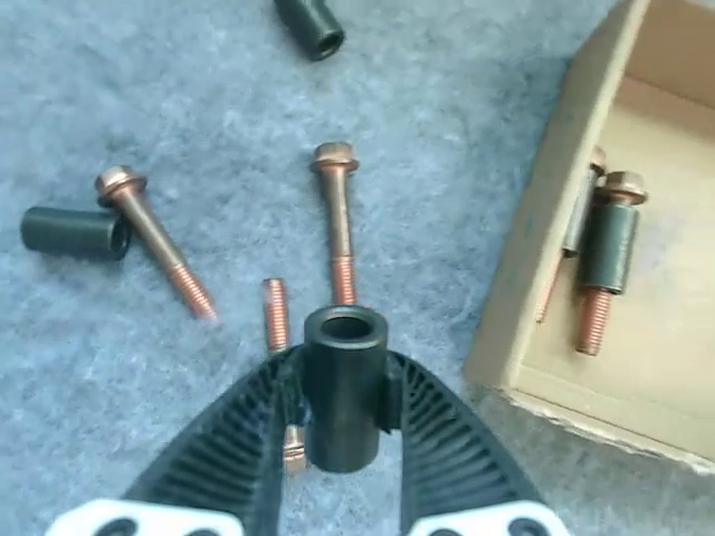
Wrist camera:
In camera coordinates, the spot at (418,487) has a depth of 0.08 metres.
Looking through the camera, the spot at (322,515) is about 0.20 metres away.
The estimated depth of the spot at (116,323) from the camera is 0.20 metres.
